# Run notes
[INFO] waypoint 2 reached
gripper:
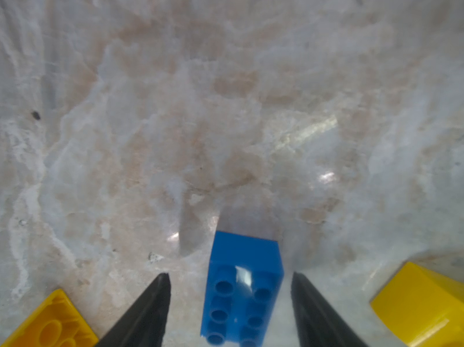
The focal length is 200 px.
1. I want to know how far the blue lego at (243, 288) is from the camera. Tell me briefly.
It's roughly 8.3 cm from the lens.
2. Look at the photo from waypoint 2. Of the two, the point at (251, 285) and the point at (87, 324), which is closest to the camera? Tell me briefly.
The point at (251, 285), by the look of it.
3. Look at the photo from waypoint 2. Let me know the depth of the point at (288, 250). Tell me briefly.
10.0 cm from the camera.
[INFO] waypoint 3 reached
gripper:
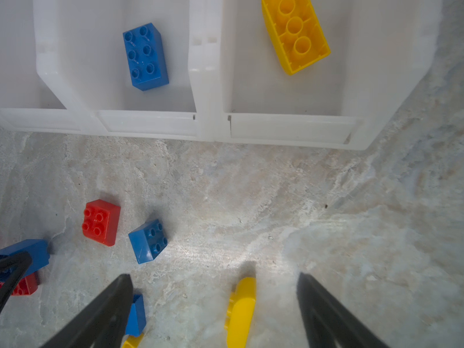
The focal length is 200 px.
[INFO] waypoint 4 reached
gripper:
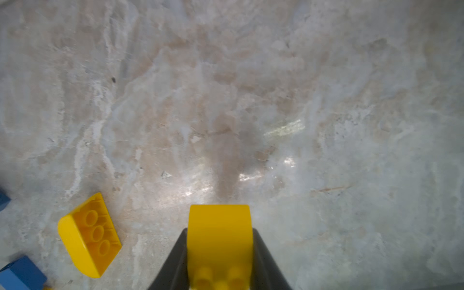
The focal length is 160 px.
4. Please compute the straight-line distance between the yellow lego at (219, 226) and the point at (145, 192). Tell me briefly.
They're about 10.3 cm apart.
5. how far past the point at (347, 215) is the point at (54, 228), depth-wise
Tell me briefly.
My estimate is 3.5 cm.
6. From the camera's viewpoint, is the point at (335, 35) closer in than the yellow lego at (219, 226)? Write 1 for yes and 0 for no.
0
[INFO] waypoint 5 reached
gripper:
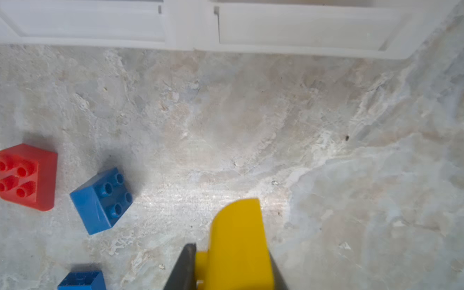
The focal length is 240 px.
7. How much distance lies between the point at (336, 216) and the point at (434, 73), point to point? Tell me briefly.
Roughly 11.6 cm in a straight line.
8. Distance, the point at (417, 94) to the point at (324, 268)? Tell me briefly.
They're about 14.4 cm apart.
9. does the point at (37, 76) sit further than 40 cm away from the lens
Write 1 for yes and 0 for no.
0
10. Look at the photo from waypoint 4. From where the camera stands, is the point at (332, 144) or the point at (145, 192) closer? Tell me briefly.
Looks like the point at (332, 144).
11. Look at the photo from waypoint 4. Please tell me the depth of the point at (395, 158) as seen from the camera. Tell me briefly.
Looks like 12.6 cm.
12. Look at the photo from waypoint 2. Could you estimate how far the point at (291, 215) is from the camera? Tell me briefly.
I'd estimate 9.3 cm.
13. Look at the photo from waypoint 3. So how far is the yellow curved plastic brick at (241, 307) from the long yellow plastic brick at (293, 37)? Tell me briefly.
They're about 22.7 cm apart.
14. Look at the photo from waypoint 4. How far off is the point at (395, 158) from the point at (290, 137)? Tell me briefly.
Straight line: 8.1 cm.
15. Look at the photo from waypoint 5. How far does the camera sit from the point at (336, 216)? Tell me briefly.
It's about 19.1 cm away.
